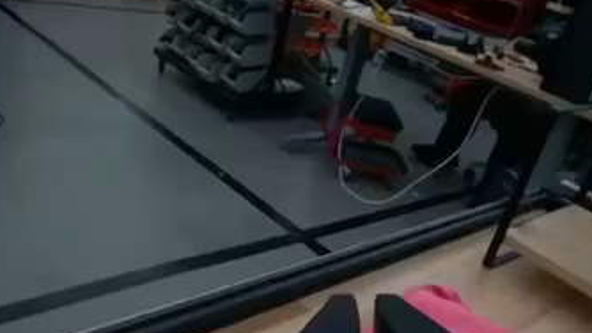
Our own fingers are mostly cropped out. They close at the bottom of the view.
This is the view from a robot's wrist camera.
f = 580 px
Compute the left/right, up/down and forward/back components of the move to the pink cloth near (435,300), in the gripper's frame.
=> Right: 8.4 centimeters, down: 17.1 centimeters, forward: 34.4 centimeters.
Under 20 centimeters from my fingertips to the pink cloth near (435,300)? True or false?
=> False.
